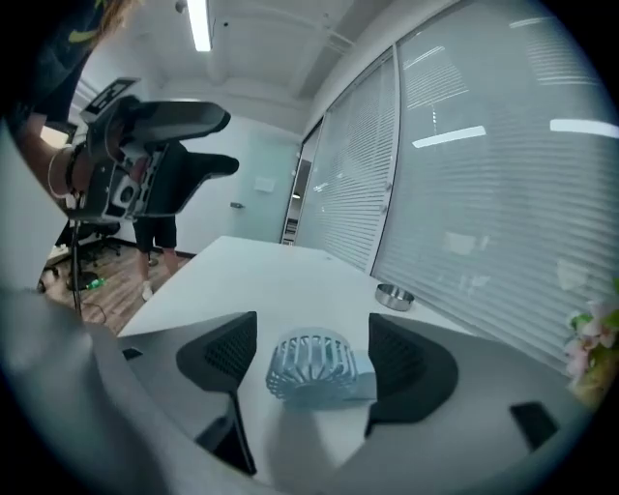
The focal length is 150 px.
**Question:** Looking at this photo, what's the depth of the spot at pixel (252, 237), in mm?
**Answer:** 2077 millimeters

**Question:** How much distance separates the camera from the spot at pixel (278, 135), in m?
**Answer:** 1.930 meters

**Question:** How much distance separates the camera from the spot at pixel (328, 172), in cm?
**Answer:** 108.0 centimeters

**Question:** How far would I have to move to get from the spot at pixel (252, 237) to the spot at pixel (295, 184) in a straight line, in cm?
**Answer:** 103.4 centimeters

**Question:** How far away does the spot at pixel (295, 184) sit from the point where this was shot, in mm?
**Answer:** 2144 millimeters

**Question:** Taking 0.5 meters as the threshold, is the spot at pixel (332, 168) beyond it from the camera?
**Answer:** yep

